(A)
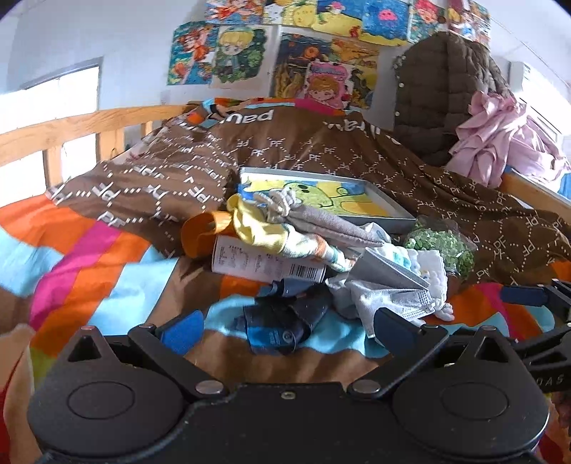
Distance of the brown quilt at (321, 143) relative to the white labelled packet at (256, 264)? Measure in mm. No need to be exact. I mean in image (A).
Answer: 611 mm
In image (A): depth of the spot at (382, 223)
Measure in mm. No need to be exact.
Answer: 481 mm
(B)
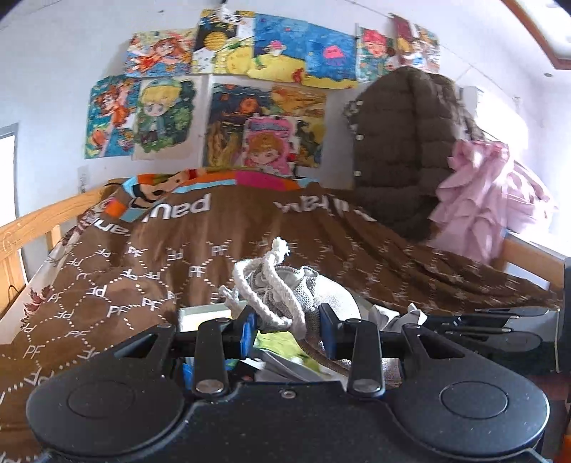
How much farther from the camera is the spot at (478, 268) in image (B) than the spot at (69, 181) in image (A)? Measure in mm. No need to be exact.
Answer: 239 mm
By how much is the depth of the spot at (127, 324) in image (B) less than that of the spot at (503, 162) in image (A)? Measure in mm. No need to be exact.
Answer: 237 mm
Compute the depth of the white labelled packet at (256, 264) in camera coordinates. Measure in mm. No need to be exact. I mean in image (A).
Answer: 294 mm
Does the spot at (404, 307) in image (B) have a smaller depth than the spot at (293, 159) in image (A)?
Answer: Yes
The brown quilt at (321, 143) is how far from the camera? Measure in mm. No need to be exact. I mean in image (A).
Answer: 783 mm
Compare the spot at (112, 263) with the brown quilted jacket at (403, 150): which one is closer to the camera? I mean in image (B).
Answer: The spot at (112, 263)
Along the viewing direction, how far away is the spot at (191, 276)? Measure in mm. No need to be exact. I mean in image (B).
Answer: 496 mm
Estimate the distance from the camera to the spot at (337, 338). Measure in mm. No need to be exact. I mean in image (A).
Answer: 239 mm
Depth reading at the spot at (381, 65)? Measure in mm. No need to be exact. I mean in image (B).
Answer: 1081 mm
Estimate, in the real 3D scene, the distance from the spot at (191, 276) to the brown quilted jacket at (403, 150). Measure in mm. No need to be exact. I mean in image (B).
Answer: 752 mm
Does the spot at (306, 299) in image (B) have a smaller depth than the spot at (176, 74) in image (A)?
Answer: Yes
